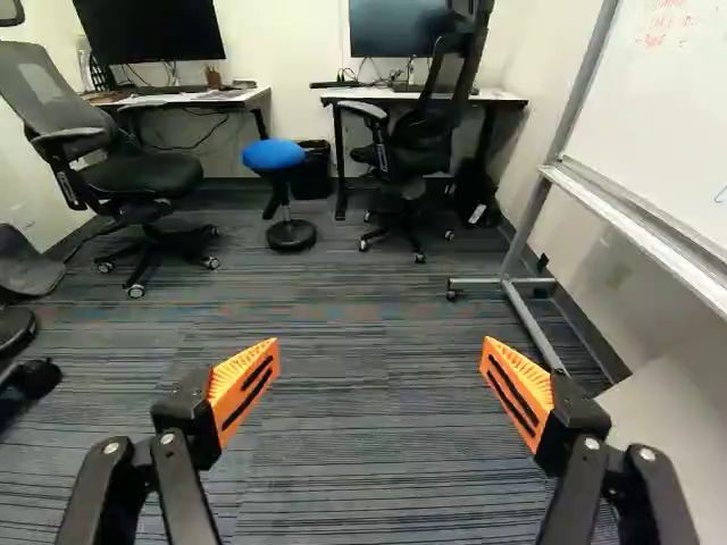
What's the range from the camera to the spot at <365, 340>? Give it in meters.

About 1.220 m.

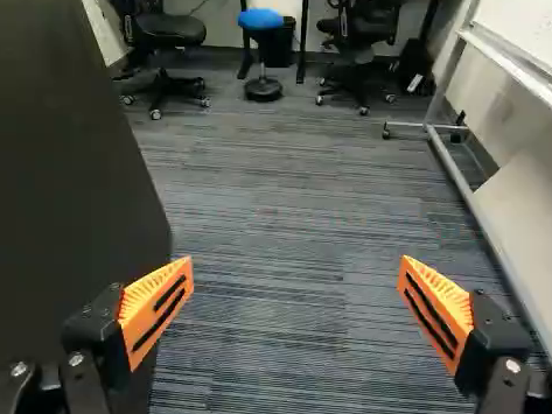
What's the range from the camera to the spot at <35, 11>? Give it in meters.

About 0.492 m.

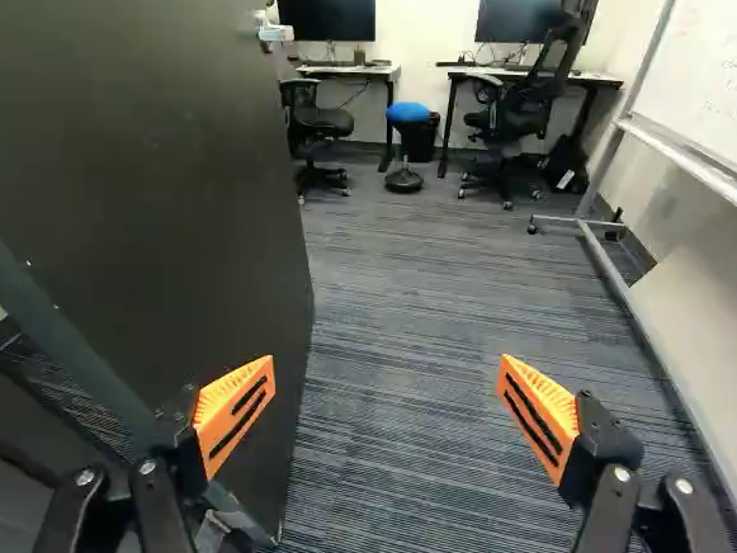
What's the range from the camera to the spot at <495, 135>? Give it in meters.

About 2.092 m.

